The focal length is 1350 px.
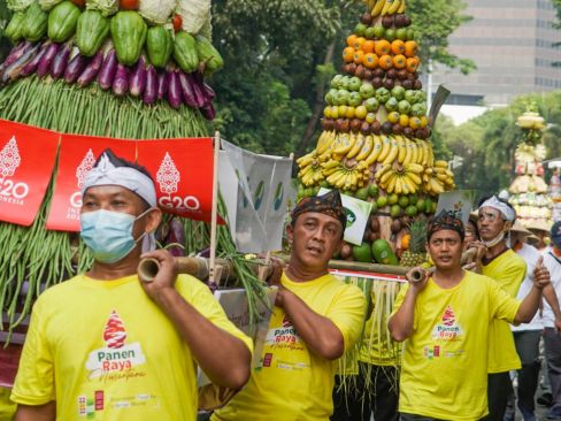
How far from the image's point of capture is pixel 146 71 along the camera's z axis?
19.1 ft

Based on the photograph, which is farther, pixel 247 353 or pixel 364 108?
pixel 364 108

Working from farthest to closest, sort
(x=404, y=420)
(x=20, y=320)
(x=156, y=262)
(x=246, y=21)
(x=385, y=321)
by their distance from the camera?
(x=246, y=21) > (x=385, y=321) > (x=404, y=420) > (x=20, y=320) > (x=156, y=262)

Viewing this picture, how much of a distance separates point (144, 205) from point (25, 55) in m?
1.96

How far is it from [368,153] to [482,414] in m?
3.62

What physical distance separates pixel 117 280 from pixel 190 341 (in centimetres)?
31

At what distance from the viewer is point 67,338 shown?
400 centimetres

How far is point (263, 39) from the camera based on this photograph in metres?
30.6

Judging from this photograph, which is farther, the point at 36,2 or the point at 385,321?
the point at 385,321

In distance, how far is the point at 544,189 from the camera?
104 ft

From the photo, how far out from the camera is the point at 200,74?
607 centimetres

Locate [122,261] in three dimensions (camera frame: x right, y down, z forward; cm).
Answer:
(-48, 15, 409)

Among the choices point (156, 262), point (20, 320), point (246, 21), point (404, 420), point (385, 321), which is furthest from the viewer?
point (246, 21)

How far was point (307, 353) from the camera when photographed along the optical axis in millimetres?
5585

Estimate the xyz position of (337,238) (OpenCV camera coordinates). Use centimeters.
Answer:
(25, 13, 602)

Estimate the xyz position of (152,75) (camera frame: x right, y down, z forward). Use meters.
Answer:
(-0.55, -0.58, 5.84)

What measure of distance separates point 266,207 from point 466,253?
10.3ft

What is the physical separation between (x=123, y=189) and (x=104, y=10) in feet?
6.23

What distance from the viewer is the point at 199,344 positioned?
3955mm

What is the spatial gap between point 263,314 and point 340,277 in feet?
12.5

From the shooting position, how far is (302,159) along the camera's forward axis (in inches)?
428

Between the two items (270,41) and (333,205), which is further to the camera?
(270,41)

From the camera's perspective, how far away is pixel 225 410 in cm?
560
